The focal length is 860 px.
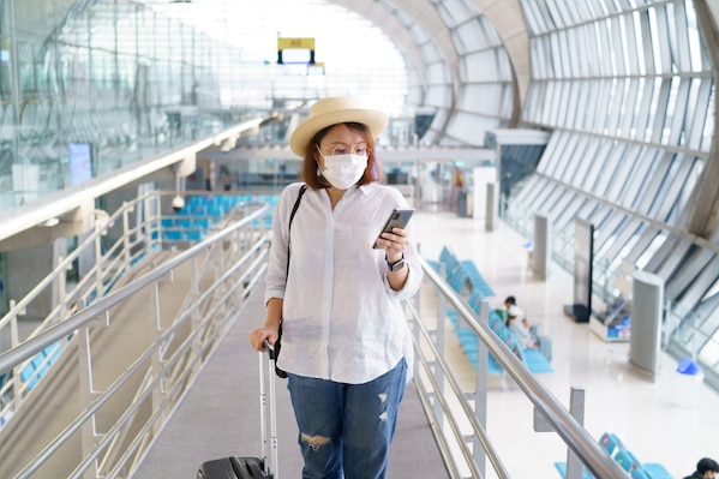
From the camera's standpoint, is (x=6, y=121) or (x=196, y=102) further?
(x=196, y=102)

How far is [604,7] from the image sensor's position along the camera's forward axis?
22.6m

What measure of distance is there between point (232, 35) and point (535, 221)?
148ft

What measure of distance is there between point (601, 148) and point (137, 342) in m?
18.3

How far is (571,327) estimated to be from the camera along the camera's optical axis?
15597 millimetres

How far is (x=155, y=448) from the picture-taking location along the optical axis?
15.1ft

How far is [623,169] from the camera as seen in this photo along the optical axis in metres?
21.3

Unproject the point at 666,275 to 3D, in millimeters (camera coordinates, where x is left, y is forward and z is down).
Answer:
(-5906, 16607, 692)

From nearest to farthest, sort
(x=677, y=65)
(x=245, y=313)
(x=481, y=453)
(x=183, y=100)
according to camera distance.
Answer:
(x=481, y=453), (x=245, y=313), (x=183, y=100), (x=677, y=65)

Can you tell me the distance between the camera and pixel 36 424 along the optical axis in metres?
6.07

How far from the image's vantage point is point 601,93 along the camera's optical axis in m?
24.1

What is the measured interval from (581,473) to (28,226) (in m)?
5.93

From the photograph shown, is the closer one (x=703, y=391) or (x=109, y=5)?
(x=109, y=5)

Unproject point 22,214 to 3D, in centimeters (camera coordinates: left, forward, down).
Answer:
(273, 696, -20)

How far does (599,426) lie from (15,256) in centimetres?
1406

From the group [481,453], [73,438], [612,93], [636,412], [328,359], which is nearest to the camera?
[328,359]

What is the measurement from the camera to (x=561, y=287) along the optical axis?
1890 cm

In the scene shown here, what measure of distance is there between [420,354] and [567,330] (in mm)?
10649

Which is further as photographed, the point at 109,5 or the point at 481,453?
the point at 109,5

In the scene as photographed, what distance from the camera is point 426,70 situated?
64650 mm

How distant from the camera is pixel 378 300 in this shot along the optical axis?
9.68ft

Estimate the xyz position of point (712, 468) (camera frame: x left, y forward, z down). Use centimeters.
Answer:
(-325, 796, 211)

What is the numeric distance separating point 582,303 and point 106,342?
10386 millimetres
